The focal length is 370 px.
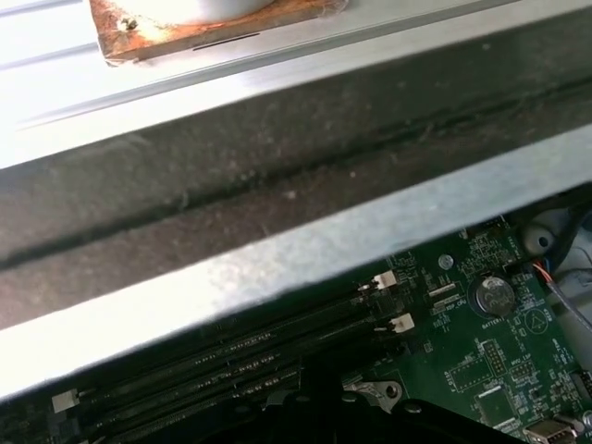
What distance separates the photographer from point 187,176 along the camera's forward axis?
0.032 meters

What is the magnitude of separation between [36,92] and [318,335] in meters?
0.212

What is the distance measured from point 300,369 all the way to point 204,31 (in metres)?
0.202

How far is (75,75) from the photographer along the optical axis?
0.217 m

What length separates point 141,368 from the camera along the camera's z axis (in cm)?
16.4

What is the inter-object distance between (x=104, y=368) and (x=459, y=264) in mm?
178

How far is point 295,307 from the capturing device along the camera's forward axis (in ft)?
0.575

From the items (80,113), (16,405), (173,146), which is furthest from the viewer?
(80,113)

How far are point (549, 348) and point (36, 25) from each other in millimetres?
346

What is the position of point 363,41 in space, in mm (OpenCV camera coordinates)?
(45, -122, 240)

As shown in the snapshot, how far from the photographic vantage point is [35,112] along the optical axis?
209 mm

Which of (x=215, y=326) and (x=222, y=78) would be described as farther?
(x=222, y=78)

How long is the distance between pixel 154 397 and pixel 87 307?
0.508 feet

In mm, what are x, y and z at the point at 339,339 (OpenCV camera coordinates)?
(20, 54, 173)

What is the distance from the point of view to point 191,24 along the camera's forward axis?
223 mm

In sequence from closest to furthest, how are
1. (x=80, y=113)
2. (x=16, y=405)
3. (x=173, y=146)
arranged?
(x=173, y=146) < (x=16, y=405) < (x=80, y=113)

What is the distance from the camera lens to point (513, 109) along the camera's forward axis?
3.8 centimetres

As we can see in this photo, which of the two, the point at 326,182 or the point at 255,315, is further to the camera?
the point at 255,315

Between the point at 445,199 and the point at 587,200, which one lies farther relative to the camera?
the point at 587,200

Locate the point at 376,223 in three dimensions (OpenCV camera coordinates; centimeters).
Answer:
(0.7, 0.0, 3.4)

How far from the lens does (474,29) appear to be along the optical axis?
248 mm

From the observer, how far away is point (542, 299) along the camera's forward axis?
0.189 metres
